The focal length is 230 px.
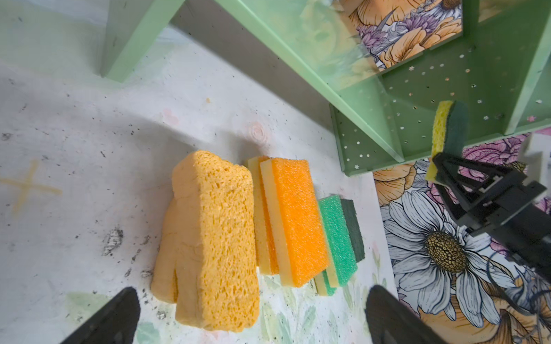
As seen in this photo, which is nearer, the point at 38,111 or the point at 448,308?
the point at 38,111

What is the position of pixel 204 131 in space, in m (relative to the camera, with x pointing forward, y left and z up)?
(0.252, 0.079, 0.042)

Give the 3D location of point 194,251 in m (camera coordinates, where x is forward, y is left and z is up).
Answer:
(0.150, 0.054, -0.048)

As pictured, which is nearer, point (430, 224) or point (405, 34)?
point (405, 34)

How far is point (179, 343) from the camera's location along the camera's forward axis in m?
0.182

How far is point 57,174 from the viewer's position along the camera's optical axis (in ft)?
0.463

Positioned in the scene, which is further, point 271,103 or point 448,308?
point 448,308

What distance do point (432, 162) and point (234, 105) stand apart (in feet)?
0.975

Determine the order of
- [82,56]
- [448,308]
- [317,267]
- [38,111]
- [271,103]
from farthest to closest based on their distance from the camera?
[448,308]
[271,103]
[317,267]
[82,56]
[38,111]

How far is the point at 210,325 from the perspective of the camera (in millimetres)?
139

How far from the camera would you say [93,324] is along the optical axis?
67 millimetres

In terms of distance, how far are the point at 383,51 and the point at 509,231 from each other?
0.585m

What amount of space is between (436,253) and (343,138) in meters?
0.437

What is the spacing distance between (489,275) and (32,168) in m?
0.895

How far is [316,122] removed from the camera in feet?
1.687

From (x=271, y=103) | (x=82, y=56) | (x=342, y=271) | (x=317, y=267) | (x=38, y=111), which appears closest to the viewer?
(x=38, y=111)

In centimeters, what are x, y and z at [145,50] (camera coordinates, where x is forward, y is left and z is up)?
(14.9, 8.8, 7.7)

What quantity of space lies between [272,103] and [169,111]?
0.649ft

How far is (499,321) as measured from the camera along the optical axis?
628 mm

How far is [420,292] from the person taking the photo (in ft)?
2.379

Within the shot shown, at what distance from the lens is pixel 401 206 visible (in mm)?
792

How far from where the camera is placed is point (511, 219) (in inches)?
12.24

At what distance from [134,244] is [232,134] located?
6.29 inches
